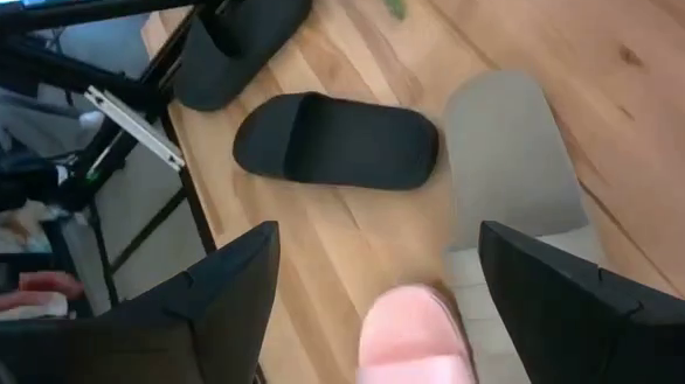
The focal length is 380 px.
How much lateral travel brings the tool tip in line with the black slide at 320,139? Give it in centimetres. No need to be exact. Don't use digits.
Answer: Left by four centimetres
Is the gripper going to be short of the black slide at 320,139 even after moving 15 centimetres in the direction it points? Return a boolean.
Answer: True
